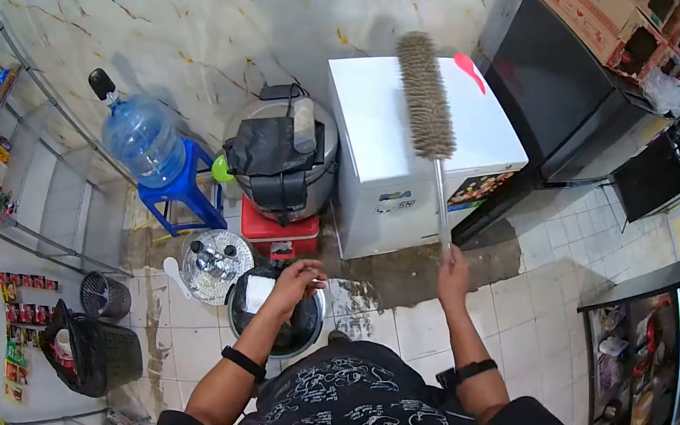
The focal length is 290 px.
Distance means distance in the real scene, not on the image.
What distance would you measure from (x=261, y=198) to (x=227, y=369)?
525 millimetres

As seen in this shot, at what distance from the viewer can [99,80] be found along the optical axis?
0.627m

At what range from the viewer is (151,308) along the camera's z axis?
1282 millimetres

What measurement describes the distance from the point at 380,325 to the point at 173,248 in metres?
1.183

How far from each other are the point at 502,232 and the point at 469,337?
1.360 metres

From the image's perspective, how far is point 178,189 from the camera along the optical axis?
3.809 feet

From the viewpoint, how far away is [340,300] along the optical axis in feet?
4.585

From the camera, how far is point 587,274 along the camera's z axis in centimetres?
151.9

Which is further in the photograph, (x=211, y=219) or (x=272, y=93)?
(x=211, y=219)

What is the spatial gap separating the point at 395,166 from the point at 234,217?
1.215 metres

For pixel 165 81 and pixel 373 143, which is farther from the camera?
pixel 165 81

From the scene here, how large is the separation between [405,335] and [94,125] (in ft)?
6.231

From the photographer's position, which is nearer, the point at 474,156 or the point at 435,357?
the point at 474,156

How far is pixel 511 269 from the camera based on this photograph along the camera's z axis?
4.918 feet

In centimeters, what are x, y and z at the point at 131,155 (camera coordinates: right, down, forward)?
(-79.3, -21.6, 88.3)

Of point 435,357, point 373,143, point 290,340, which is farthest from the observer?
point 435,357

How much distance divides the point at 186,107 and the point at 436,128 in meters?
1.046

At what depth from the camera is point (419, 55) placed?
575 millimetres

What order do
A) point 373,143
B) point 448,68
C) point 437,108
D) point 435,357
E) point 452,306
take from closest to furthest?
1. point 452,306
2. point 437,108
3. point 373,143
4. point 448,68
5. point 435,357

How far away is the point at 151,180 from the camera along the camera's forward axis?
3.390 ft

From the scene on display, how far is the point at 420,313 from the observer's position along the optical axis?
4.144ft

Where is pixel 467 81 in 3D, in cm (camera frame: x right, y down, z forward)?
(43.5, -44.2, 84.8)

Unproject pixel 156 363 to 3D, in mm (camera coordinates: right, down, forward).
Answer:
(-1011, 839, 1207)
